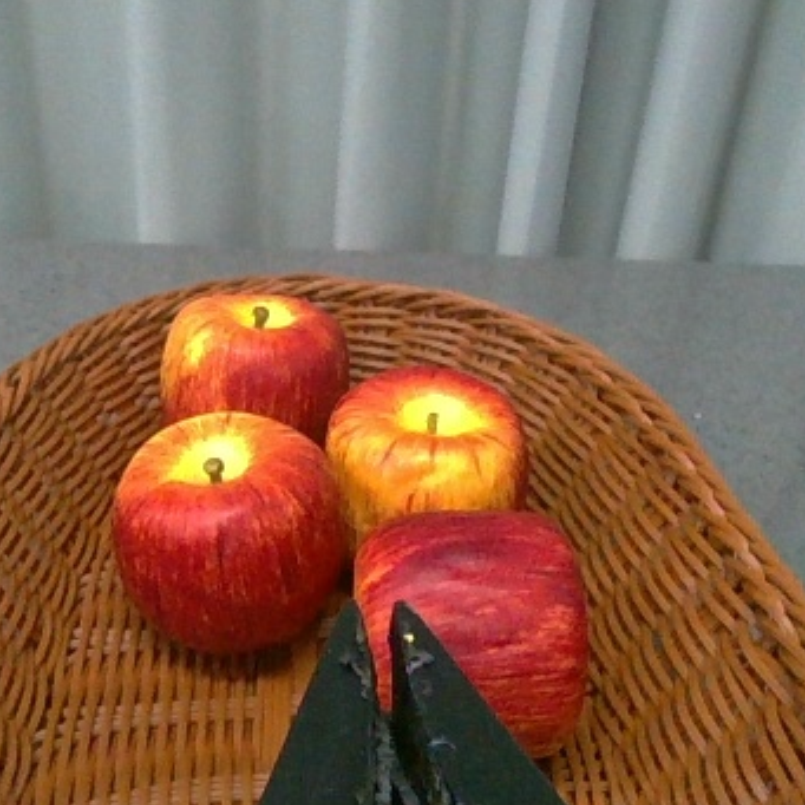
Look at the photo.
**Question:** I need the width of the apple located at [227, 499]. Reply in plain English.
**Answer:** Around 2.6 in, I'd say.

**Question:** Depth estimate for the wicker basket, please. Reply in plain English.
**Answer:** About 9.9 in from the camera.

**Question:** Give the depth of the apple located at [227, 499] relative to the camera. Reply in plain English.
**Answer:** Close to 10.3 in.

